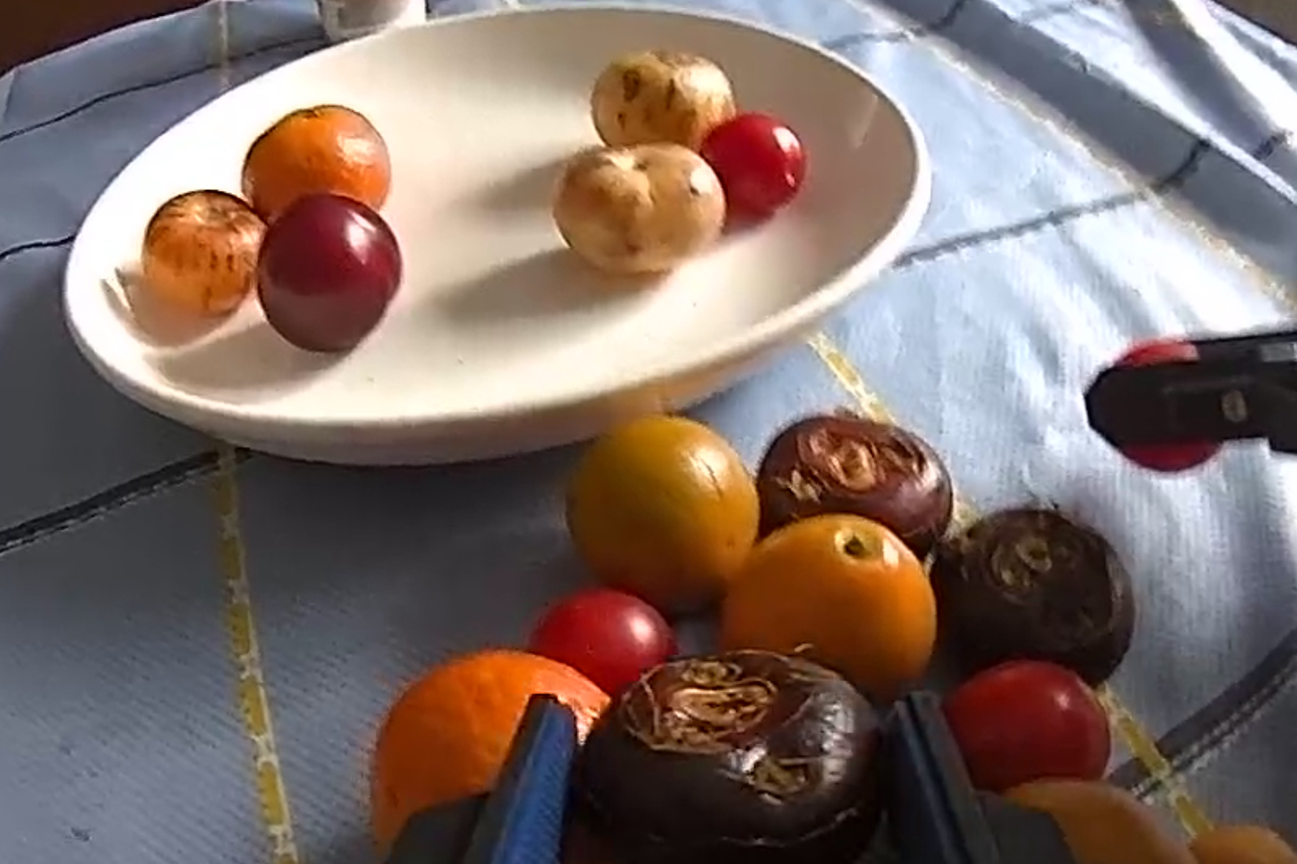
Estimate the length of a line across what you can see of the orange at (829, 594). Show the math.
Actual size ≈ 3.5 cm
Edge pixels: (743, 565), (933, 630)
Size in the image = √((933 - 743)² + (630 - 565)²) = 201 px
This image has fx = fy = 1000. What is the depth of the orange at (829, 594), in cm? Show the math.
Distance = focal length · actual size / size in the image = 1000 · 3.5 / 201 = 17.4 cm
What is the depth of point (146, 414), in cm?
24.5
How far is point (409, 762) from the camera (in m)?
0.136
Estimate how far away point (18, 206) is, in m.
0.344
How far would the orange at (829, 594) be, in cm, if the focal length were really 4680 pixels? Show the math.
Distance = focal length · actual size / size in the image = 4680 · 3.5 / 201 = 81.5 cm
